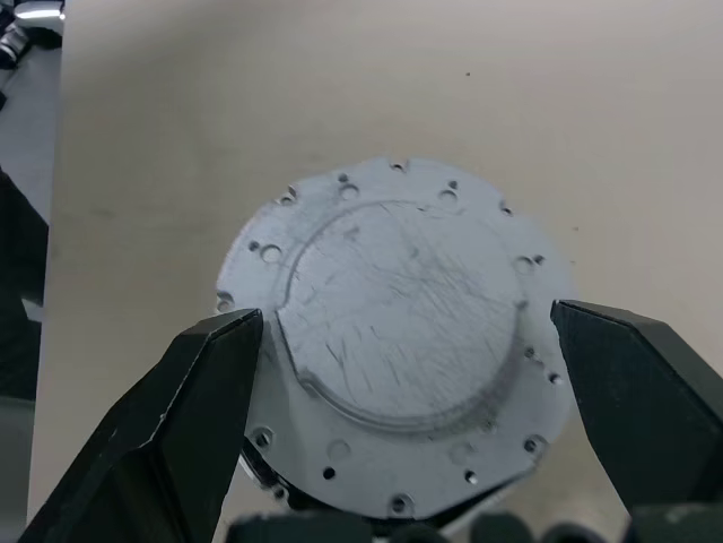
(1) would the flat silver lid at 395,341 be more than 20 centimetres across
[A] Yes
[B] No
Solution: B
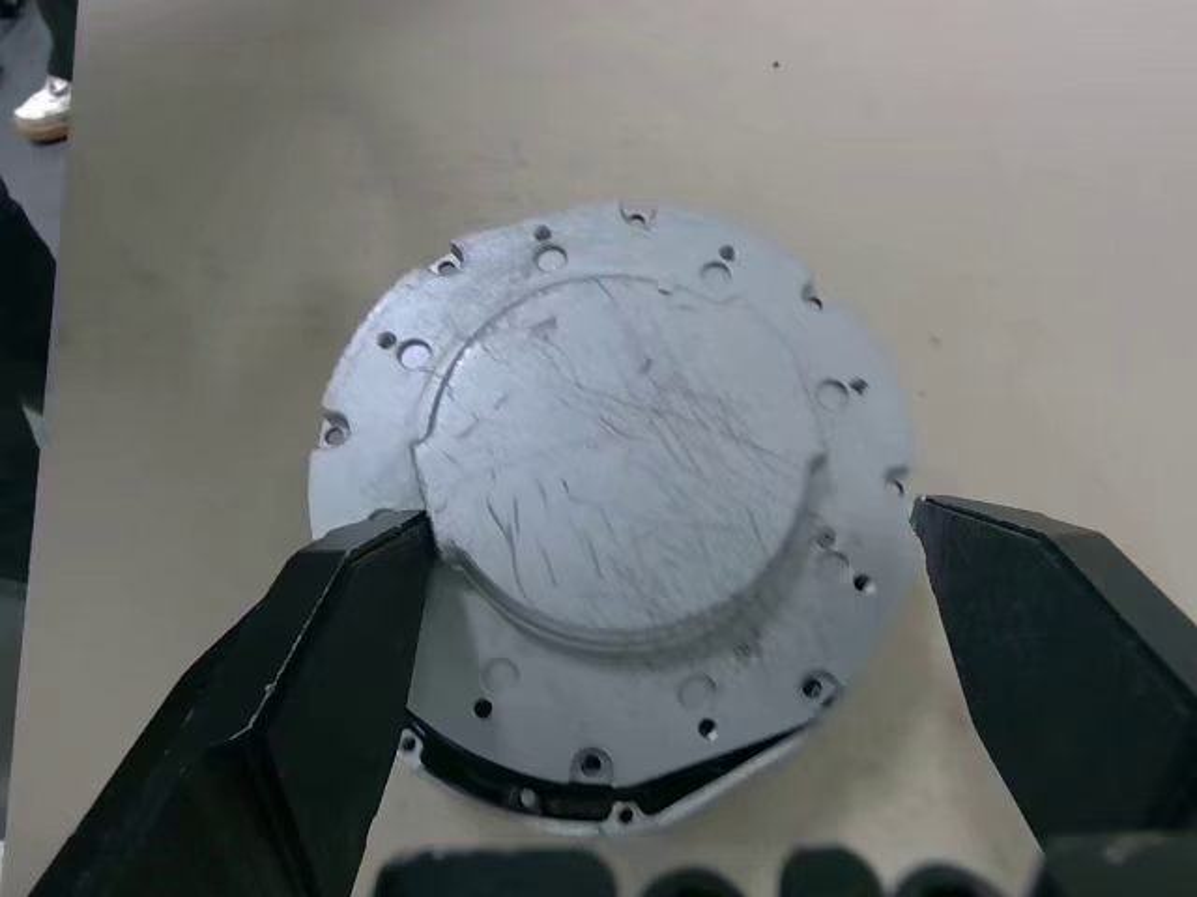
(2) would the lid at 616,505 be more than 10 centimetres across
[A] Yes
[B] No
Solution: B
